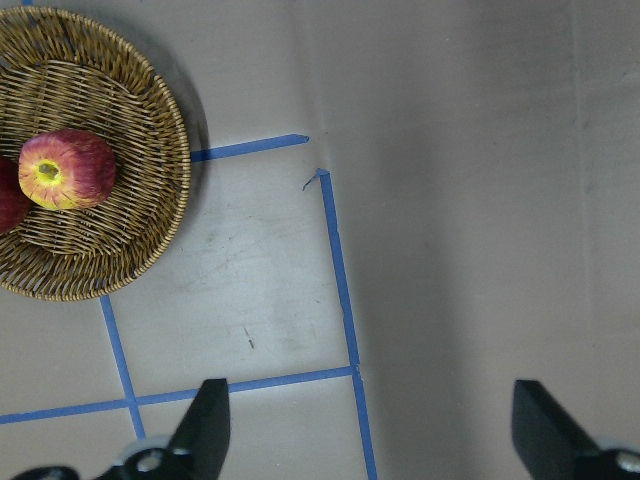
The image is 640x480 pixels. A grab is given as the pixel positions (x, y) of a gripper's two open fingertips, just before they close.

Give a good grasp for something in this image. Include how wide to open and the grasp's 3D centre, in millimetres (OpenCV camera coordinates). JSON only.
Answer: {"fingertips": [[56, 117], [86, 219]], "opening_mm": 89, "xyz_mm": [-222, -61, 403]}

